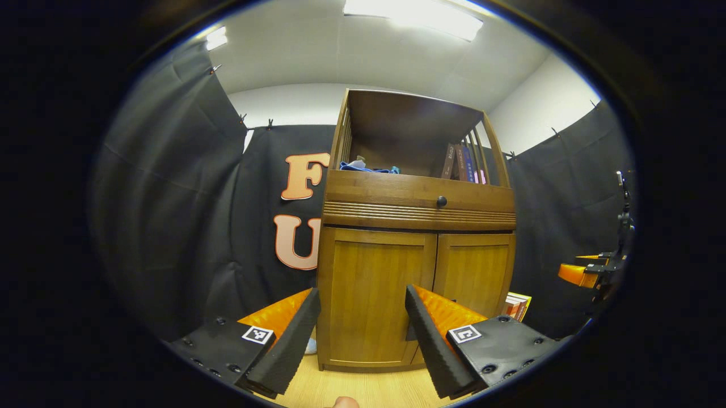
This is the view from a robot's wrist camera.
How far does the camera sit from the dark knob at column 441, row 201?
Close to 41.7 centimeters.

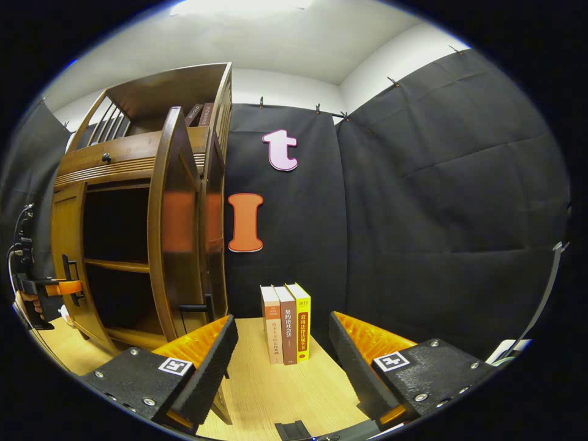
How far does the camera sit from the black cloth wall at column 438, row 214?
Close to 60.1 centimeters.

